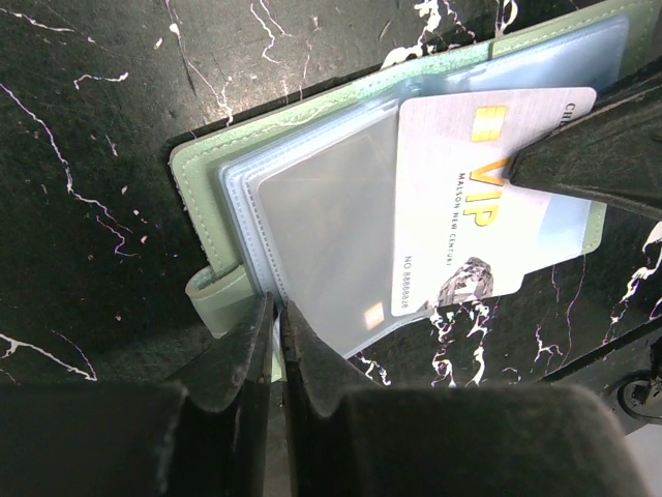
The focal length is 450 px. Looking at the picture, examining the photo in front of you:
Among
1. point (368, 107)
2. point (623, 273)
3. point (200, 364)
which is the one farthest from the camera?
point (623, 273)

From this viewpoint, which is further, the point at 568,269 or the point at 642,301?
the point at 642,301

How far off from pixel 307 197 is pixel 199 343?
6.8cm

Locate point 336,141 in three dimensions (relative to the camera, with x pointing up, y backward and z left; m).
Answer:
(0.031, -0.129, -0.001)

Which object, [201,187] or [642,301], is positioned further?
[642,301]

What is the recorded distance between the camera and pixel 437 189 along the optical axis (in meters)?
0.153

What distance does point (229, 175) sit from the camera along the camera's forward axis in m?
0.120

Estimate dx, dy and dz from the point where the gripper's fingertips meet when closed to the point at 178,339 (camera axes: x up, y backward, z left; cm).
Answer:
(-1.3, -0.4, 3.4)

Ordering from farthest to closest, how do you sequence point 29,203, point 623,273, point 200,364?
point 623,273
point 29,203
point 200,364

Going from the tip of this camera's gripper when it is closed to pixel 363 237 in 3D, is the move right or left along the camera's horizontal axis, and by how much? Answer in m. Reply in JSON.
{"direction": "right", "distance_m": 0.030}

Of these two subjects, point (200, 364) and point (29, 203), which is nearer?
point (200, 364)

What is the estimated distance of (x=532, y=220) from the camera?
0.174 m

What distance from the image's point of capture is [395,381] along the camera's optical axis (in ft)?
0.726

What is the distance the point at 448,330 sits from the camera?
22.0 centimetres

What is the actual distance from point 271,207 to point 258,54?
42 mm

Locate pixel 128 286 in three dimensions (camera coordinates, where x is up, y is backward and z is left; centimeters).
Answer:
(-1.2, -13.4, 6.4)

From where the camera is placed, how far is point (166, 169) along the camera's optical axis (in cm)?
12.3

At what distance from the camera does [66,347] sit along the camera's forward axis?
0.441ft

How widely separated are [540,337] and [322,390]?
0.220 m

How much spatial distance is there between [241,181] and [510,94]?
0.083 metres

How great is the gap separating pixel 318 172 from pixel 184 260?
0.051m

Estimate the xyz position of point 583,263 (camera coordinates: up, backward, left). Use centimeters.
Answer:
(-0.8, -24.2, -12.8)

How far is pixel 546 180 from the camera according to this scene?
14.5 centimetres

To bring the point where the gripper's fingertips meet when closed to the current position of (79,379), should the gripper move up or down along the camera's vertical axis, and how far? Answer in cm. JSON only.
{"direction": "down", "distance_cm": 2.5}

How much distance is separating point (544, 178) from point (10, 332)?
0.169 metres

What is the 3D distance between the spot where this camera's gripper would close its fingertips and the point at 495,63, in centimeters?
10.5

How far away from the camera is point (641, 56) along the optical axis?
0.175 meters
